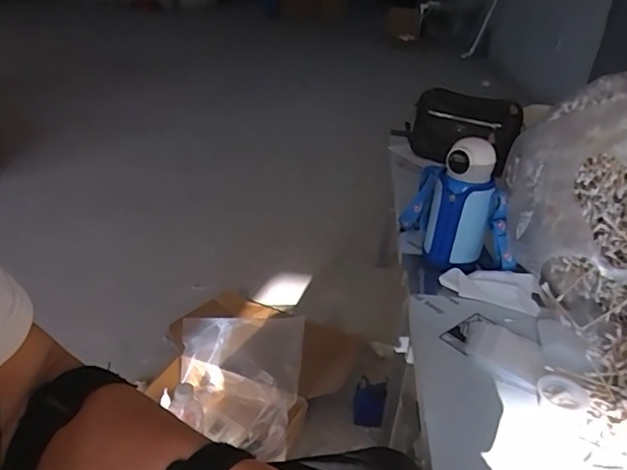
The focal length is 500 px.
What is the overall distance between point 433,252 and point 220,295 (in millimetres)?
743

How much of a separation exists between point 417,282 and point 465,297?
0.08 meters

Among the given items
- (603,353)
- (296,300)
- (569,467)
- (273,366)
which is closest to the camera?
(569,467)

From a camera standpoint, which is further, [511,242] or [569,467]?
[511,242]

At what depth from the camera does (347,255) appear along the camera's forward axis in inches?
80.29

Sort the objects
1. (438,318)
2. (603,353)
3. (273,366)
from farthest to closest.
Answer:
1. (273,366)
2. (438,318)
3. (603,353)

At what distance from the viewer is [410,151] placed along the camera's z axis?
4.268 ft

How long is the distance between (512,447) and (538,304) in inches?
10.20

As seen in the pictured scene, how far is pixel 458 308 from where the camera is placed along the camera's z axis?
0.73 meters

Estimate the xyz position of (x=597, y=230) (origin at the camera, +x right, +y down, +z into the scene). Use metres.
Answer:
(0.394, -0.006, 0.691)

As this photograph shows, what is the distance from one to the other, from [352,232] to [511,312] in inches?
53.53

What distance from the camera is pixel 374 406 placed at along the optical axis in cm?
104.4

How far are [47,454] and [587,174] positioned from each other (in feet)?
2.42

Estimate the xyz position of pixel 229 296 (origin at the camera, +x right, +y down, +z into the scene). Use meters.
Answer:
(-0.239, 0.173, 1.409)

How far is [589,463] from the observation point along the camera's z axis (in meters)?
0.51

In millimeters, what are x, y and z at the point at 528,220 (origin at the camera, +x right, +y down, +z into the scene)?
(315, -21, 732)

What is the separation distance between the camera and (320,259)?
2.26m

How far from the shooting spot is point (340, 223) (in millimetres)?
2181

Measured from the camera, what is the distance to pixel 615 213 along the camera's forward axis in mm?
706

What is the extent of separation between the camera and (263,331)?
1157 mm

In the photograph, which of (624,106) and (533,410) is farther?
(624,106)

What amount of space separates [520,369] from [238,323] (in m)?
0.71

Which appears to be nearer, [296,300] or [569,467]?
[569,467]
